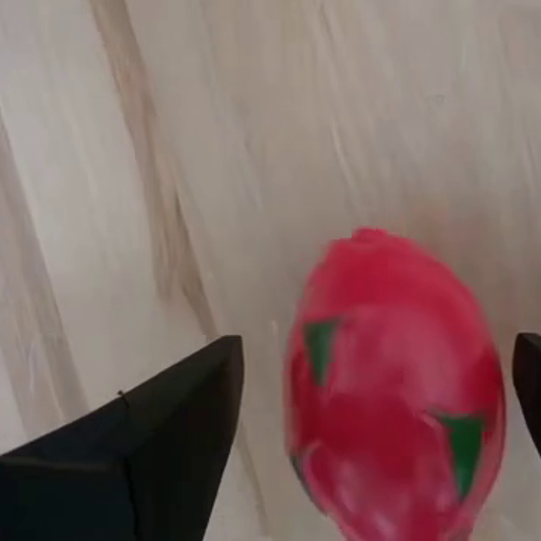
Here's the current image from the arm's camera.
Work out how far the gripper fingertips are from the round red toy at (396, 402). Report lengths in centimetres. 2.3
